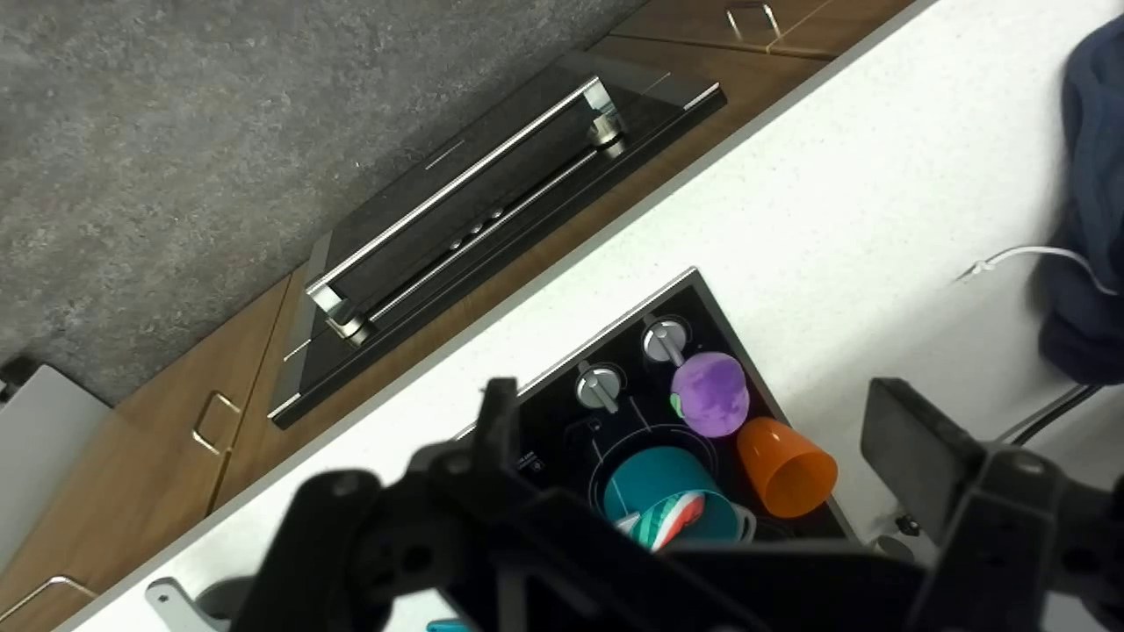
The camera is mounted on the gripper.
What's the depth of the purple ball in this frame?
~21.7 inches
How much distance separates the camera from the orange cup?
~24.3 inches
Measured side to side, is the purple ball larger than 5.8 inches? Answer yes or no.
No
Looking at the orange cup, how wide is it?
~2.7 inches
Could you tell me how long the orange cup is in the real world?
~4.0 inches
